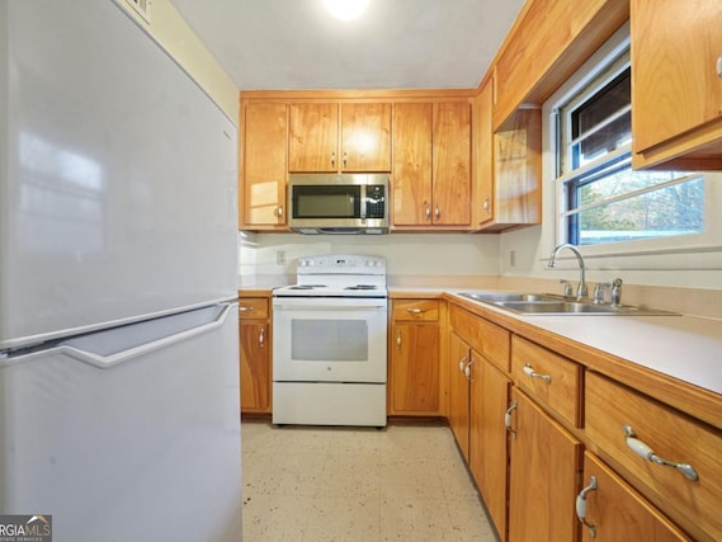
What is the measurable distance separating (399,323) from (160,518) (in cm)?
155

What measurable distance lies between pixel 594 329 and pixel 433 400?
4.74ft

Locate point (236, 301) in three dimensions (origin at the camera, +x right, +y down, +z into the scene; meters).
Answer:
(-0.41, 0.10, 1.07)

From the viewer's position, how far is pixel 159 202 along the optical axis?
0.66 meters

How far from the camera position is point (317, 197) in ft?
7.38

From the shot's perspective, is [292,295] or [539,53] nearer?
[539,53]

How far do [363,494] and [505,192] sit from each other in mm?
1807

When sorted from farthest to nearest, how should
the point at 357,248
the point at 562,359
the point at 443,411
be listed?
the point at 357,248
the point at 443,411
the point at 562,359

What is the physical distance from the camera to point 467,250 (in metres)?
2.51

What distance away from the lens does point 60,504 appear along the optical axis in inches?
18.0

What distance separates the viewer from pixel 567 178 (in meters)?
1.63

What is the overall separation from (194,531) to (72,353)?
0.57m

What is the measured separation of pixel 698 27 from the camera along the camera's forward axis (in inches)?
23.7

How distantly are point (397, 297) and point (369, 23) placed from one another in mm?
1540

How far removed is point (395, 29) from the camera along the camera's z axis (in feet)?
5.49

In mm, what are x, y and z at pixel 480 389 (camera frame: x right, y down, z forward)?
(516, 505, 1313)

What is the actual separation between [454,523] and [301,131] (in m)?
2.45

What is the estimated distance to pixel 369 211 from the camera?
87.4 inches

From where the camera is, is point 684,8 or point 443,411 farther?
point 443,411

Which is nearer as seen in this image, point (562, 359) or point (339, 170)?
point (562, 359)

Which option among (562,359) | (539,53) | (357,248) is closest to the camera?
(562,359)

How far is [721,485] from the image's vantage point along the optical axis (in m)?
0.37

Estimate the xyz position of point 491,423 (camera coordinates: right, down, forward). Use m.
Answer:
(0.50, 0.58, 1.17)
